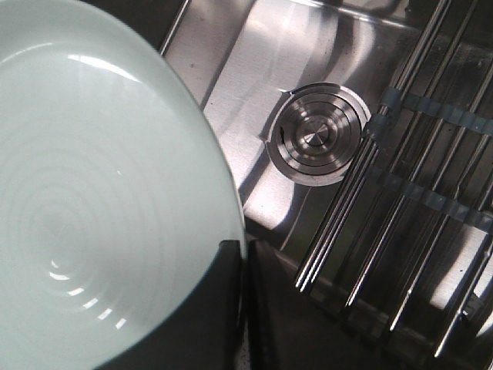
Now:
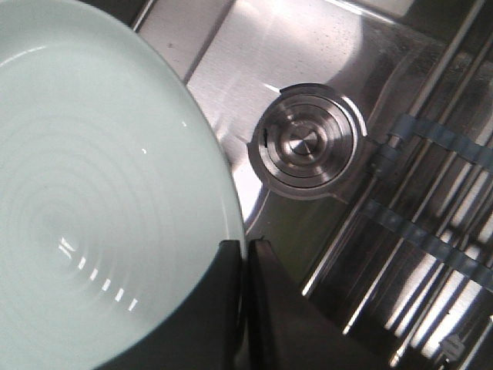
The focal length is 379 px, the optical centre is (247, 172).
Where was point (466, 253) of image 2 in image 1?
[459, 201]
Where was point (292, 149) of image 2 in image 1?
[306, 142]
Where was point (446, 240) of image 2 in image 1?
[441, 193]
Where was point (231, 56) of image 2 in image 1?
[246, 68]
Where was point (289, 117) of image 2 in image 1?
[302, 114]
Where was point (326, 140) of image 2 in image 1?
[336, 131]
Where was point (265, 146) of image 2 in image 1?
[282, 142]
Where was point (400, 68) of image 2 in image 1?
[397, 61]
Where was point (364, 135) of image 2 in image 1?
hidden
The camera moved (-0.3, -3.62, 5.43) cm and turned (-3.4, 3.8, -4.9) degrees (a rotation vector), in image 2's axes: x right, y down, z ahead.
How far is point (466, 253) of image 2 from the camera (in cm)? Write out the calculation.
In image 1: (459, 201)
Lens distortion: small
Corrected for the turn = (459, 201) rotated by (3.4, -3.8, 4.9) degrees = (424, 194)
Parallax in y = 194 - 253 = -59 px
Pixels from centre = 194 - 172 = 22 px
Depth = (focal length * move down - pixels from centre * move ahead) / parallax = (379 * (-3.62) - 22 * 5.43) / (-59) = (-1371.98 - 119.46) / (-59) = -1491.44 / (-59) = 25.3 cm
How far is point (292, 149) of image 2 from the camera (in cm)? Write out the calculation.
In image 1: (306, 142)
Lens distortion: small
Corrected for the turn = (306, 142) rotated by (3.4, -3.8, 4.9) degrees = (284, 124)
Parallax in y = 124 - 149 = -25 px
Pixels from centre = 124 - 172 = -48 px
Depth = (focal length * move down - pixels from centre * move ahead) / parallax = (379 * (-3.62) - (-48) * 5.43) / (-25) = (-1371.98 - (-260.64)) / (-25) = -1111.34 / (-25) = 44.5 cm
